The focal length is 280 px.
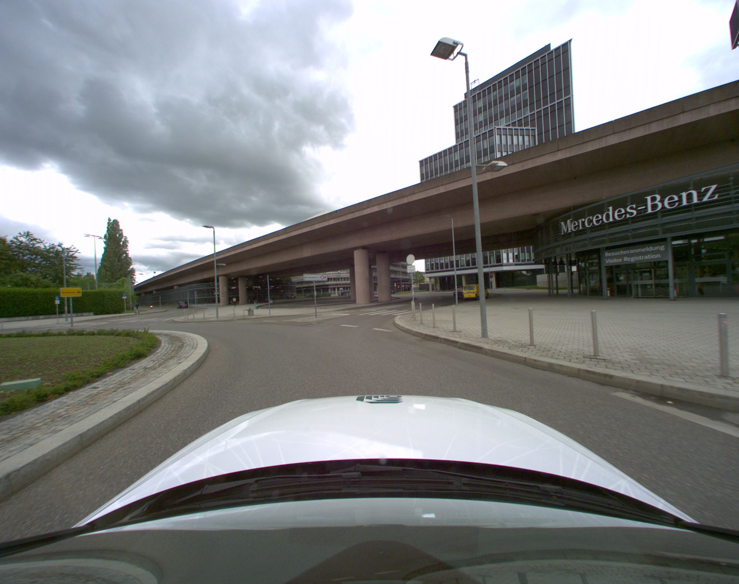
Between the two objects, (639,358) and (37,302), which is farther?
(37,302)

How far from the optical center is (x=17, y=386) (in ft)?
16.0

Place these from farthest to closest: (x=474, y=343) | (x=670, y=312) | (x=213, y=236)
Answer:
1. (x=213, y=236)
2. (x=670, y=312)
3. (x=474, y=343)

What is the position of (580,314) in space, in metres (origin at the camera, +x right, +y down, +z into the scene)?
(10.09, 1.05, 13.13)

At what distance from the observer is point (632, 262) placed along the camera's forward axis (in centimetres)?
1928

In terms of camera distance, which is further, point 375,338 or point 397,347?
point 375,338

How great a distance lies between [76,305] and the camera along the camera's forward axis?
4088cm

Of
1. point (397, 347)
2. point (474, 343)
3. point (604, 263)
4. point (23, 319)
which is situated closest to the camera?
point (474, 343)

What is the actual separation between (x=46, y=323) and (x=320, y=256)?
108ft

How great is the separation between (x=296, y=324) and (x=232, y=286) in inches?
2792

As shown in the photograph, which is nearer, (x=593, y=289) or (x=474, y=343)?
(x=474, y=343)

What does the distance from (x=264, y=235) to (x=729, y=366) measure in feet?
161

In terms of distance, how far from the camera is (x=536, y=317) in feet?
41.7

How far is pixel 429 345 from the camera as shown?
8.09 metres

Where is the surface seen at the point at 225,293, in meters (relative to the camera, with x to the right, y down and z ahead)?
(-36.69, 0.44, 71.53)

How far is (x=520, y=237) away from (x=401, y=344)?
122 feet

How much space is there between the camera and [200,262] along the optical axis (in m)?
68.3

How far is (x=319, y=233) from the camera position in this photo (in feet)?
132

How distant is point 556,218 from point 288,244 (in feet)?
124

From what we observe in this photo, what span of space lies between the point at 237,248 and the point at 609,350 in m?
57.3

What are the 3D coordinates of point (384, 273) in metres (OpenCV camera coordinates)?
(2.21, -2.74, 41.57)

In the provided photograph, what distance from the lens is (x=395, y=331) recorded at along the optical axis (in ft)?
37.5

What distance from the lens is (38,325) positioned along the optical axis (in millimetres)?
30741
